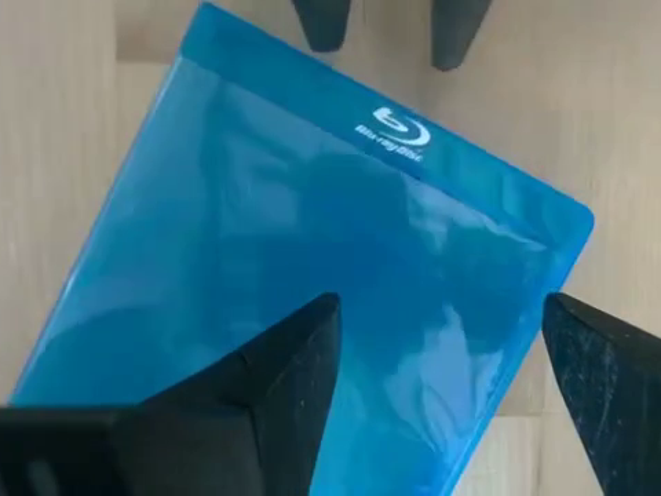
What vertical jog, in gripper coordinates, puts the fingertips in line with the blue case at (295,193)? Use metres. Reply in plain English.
The TCP, moving up or down in the gripper frame to center on the blue case at (295,193), needs to go 0.024 metres up.

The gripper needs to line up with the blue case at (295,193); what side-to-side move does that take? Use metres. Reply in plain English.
The left/right gap between the gripper fingers and the blue case at (295,193) measures 0.041 metres left.

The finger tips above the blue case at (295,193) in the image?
No.

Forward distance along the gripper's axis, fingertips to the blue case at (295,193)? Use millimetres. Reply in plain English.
In the pointing direction, the distance still to close between the jaws and the blue case at (295,193) is 34 millimetres.

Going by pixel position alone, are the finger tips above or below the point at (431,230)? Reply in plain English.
The finger tips appear below the point at (431,230) in the image.

